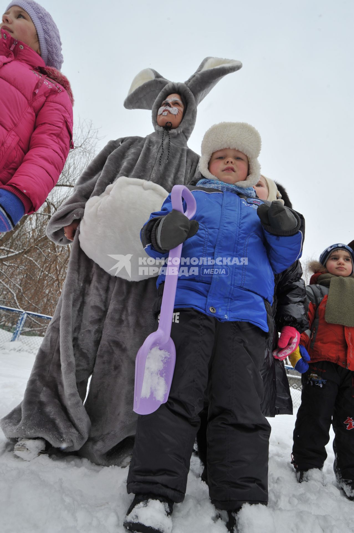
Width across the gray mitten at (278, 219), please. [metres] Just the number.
0.09
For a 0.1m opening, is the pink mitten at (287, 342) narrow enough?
yes
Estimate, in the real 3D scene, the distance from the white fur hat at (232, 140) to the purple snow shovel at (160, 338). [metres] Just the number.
0.83
